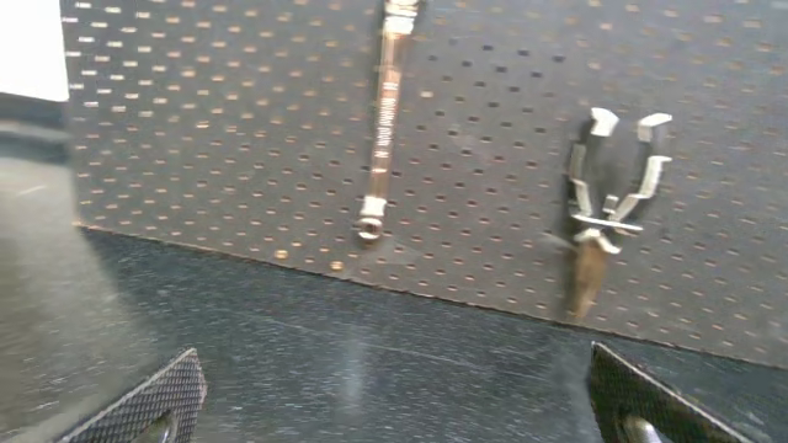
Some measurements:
The sideways correction needed to align the end effector with the silver wrench near <382, 170> is 0.7 inches to the left.
Right now, the pegboard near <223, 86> is 11.9 inches from the gripper tips.
Along where the gripper points, the separation between its tips and the silver wrench near <382, 170> is 9.3 inches.
